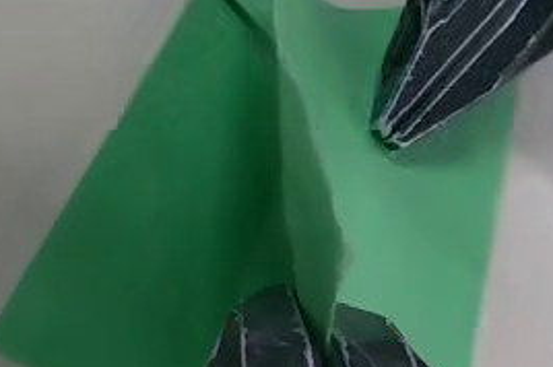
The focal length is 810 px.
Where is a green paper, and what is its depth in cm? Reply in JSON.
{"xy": [238, 178], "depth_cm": 12.7}
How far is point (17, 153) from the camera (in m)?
0.109
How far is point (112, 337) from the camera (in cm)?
10.4
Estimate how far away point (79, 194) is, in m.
0.111
